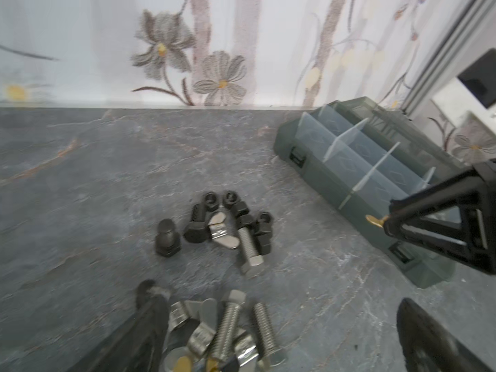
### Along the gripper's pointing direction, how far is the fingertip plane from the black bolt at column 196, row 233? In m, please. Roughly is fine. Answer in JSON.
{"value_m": 0.13}

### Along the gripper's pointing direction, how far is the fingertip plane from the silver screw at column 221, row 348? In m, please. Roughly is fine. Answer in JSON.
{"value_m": 0.05}

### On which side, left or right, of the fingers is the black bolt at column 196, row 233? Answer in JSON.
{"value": "left"}

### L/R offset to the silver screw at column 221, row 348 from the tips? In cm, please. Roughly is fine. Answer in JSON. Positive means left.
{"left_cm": 5}

